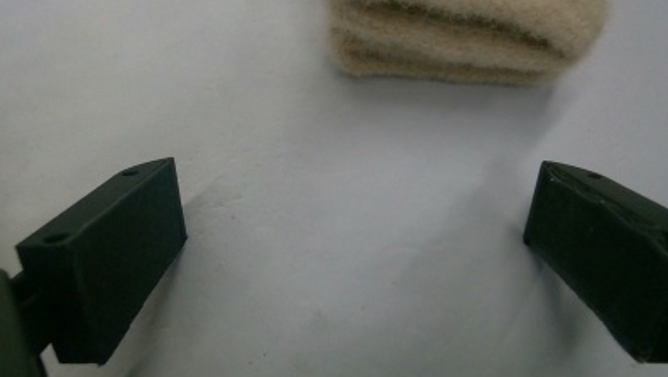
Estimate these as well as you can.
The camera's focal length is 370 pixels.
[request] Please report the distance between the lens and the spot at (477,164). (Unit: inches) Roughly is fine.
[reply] 4 in
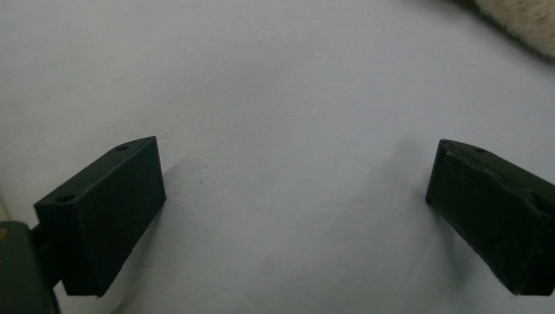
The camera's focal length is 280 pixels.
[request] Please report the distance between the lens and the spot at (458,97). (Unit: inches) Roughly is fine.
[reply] 5 in
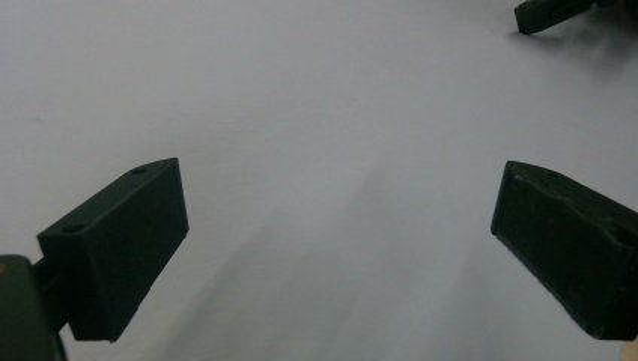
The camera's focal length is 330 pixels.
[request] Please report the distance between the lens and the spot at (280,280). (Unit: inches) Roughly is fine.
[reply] 5 in
